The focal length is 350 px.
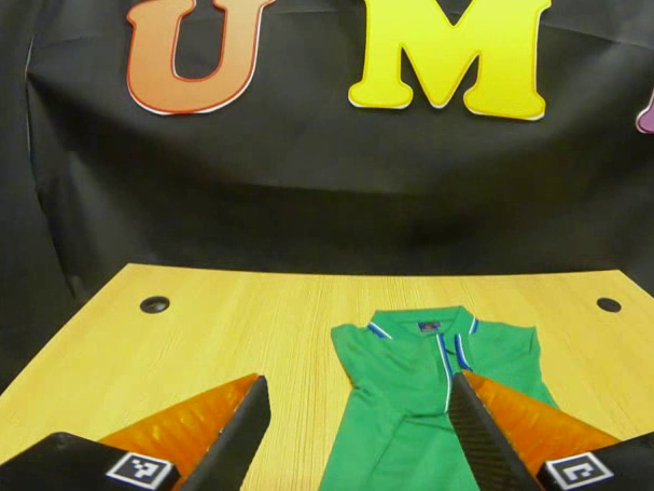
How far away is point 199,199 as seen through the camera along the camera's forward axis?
0.609 meters

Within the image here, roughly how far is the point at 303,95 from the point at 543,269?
0.613 metres

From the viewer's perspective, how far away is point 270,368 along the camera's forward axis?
0.435m

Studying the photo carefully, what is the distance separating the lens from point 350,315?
547 millimetres

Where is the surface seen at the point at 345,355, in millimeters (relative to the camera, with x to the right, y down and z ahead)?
(23, 171, 450)

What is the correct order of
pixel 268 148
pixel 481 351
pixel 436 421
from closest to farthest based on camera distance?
pixel 436 421 < pixel 481 351 < pixel 268 148

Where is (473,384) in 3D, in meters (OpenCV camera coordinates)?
(0.063, 0.071, 0.131)

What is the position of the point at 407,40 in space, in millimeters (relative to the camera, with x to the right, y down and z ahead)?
(127, -382, 463)

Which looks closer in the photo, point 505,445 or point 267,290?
point 505,445

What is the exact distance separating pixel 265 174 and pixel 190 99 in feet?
0.698

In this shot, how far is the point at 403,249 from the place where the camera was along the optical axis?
2.074ft

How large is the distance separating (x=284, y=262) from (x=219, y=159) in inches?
10.02

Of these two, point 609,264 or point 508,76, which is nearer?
point 508,76

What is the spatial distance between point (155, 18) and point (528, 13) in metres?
0.697

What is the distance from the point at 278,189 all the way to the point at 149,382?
1.345 ft

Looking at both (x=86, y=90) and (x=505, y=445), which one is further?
(x=86, y=90)

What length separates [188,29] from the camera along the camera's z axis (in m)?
0.482

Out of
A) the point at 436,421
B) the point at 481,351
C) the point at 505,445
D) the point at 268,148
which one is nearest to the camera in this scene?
the point at 505,445

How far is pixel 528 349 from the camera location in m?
0.429

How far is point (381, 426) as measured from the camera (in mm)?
331

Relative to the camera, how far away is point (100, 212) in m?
0.628

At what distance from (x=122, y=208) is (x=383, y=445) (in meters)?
0.662

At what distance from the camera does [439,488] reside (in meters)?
0.243
